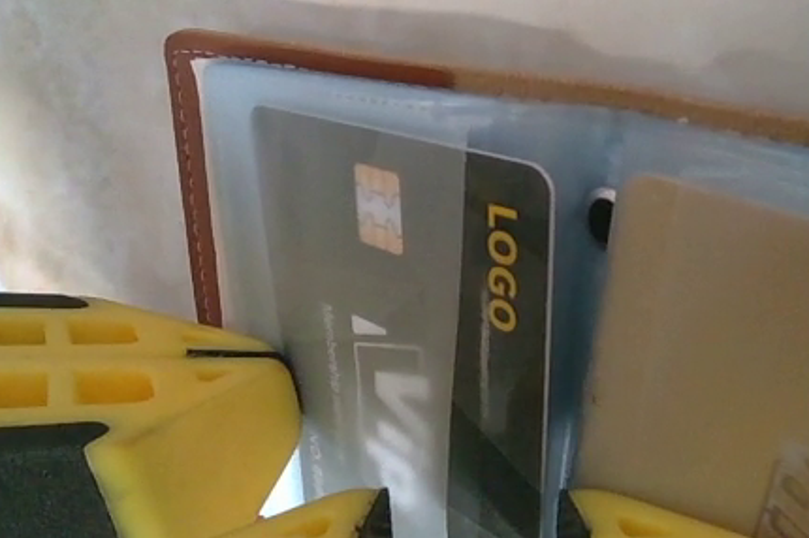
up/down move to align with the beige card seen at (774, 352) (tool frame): up 0.033 m
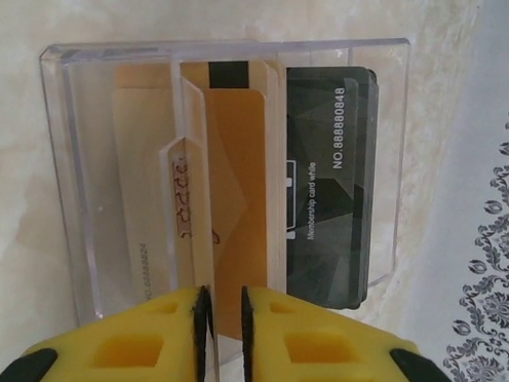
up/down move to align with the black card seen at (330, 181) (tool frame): up 0.005 m
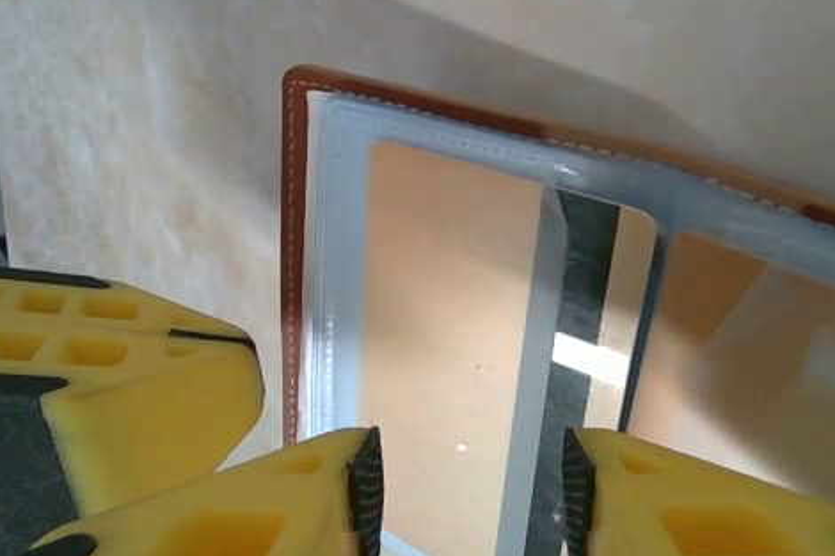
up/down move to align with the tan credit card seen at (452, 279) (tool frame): up 0.004 m
